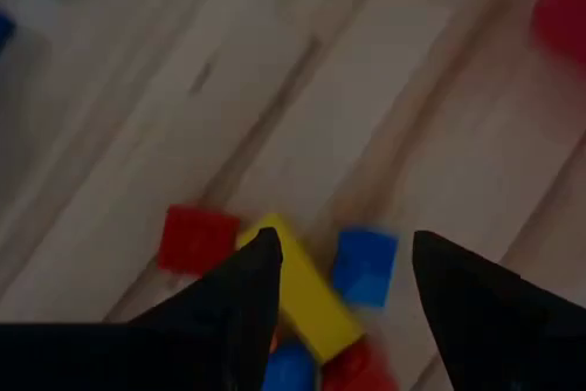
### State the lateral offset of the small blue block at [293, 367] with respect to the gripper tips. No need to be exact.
left by 2 cm

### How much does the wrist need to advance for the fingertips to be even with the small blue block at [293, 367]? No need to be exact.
4 cm

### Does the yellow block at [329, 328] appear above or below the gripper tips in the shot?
below

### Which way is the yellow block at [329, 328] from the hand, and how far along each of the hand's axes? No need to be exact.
left by 0 cm, down by 7 cm, forward by 5 cm

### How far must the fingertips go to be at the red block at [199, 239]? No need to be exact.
10 cm

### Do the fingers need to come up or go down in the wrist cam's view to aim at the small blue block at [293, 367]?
down

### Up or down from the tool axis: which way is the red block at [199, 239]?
down

